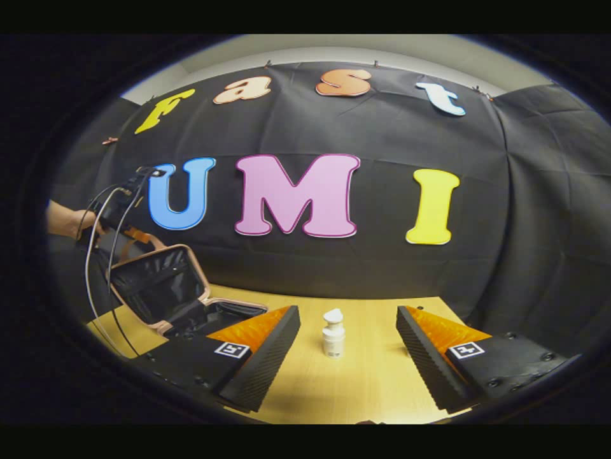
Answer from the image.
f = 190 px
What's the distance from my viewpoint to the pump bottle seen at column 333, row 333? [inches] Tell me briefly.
The pump bottle seen at column 333, row 333 lies at roughly 12.7 inches from the camera.

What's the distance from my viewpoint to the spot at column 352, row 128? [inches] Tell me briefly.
The spot at column 352, row 128 lies at roughly 19.1 inches from the camera.

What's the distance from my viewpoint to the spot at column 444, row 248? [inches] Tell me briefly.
The spot at column 444, row 248 lies at roughly 20.4 inches from the camera.

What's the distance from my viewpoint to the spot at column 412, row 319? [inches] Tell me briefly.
The spot at column 412, row 319 lies at roughly 3.9 inches from the camera.

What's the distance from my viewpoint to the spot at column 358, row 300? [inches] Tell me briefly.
The spot at column 358, row 300 lies at roughly 24.0 inches from the camera.

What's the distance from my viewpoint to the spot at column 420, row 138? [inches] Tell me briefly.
The spot at column 420, row 138 lies at roughly 17.8 inches from the camera.

